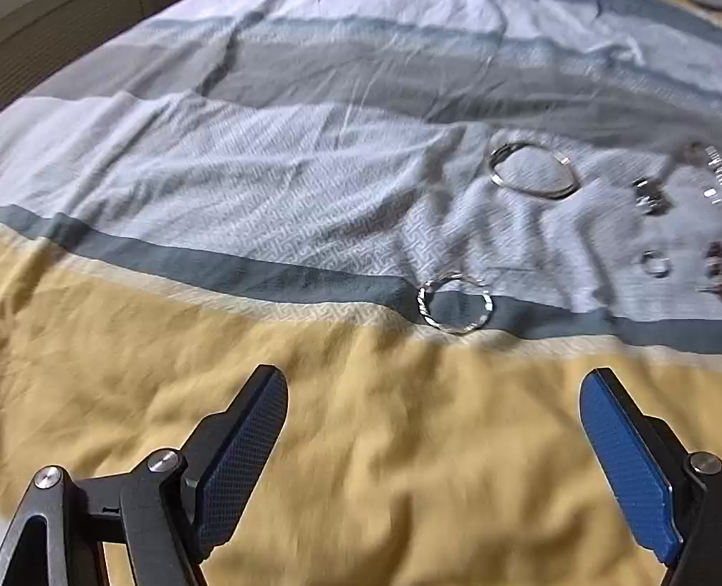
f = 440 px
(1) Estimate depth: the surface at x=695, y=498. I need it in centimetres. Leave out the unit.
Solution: 5.6
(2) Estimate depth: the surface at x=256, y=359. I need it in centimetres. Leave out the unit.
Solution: 21.8
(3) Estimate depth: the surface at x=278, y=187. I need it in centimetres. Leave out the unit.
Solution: 29.2
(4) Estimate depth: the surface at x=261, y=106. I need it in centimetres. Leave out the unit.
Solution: 36.9
